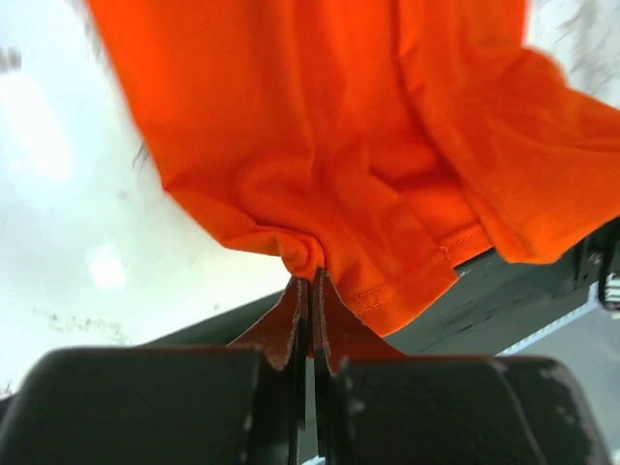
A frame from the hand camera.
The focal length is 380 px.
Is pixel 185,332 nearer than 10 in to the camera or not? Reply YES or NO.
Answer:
YES.
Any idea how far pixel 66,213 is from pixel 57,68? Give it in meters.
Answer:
0.06 m.
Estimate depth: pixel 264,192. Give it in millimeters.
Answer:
177 mm.
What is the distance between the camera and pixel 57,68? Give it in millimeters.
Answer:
143 mm.
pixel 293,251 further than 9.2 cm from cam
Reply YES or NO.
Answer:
YES.
